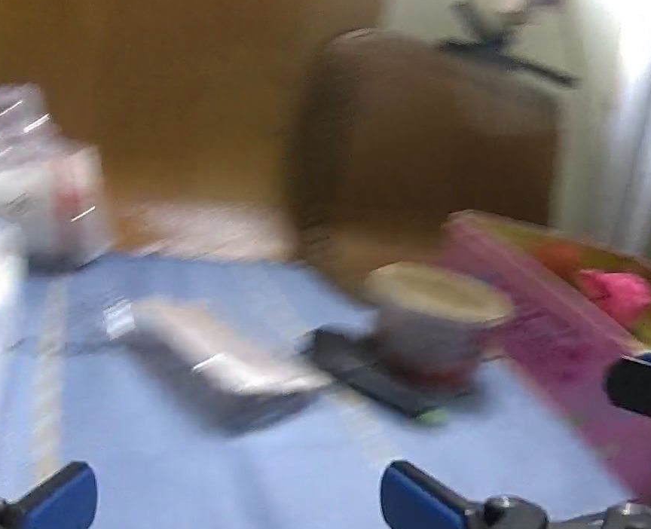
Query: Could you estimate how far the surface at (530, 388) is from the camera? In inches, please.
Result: 14 inches.
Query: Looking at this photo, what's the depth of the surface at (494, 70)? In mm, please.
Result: 604 millimeters.
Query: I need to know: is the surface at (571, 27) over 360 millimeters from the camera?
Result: Yes.
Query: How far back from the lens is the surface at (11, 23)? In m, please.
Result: 0.39 meters.
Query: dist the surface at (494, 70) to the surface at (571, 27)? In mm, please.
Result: 171 millimeters.
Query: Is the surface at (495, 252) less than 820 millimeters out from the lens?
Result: Yes.
